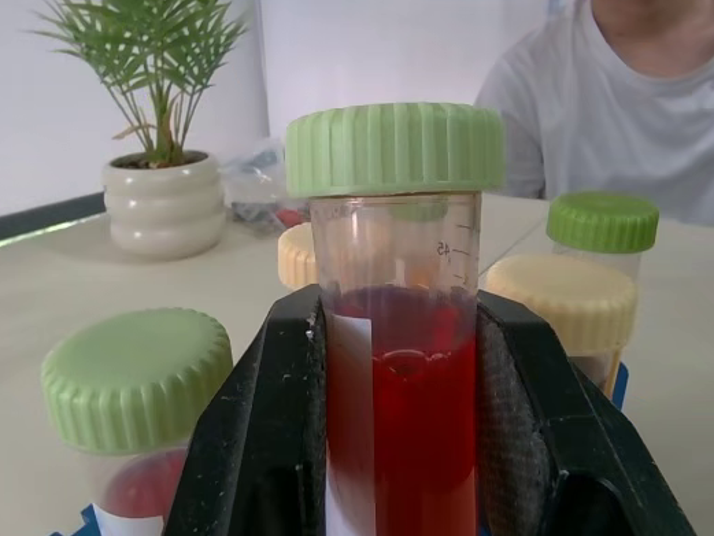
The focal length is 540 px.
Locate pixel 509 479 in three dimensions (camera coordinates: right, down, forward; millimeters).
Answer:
(19, 27, 70)

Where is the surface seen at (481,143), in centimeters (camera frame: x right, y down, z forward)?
(1.7, -1.7, 7.4)

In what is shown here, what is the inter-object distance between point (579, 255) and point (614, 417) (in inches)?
5.19

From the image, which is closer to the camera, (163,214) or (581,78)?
(163,214)

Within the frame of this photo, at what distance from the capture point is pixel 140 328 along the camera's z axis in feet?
0.36

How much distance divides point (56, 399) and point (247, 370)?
52mm

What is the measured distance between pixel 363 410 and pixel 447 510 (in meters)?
0.02

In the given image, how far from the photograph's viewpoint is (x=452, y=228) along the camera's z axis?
0.255ft

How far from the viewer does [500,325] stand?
7.8cm

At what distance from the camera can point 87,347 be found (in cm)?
10.5

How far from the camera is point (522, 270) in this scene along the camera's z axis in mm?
141

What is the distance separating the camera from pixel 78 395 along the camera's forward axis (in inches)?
3.82

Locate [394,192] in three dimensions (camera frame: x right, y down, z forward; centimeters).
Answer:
(0.5, -1.0, 7.2)

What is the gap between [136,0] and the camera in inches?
15.07

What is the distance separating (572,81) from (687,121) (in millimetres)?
149

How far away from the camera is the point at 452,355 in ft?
0.26

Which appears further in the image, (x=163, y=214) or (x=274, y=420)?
(x=163, y=214)

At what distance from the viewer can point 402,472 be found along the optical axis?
8.0cm

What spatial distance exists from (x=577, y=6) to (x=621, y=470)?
82.3cm

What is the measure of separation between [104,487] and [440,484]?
0.07m

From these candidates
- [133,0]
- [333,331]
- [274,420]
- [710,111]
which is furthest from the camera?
[710,111]

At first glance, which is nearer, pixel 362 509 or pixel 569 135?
pixel 362 509

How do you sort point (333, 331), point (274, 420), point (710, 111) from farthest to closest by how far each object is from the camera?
point (710, 111)
point (333, 331)
point (274, 420)
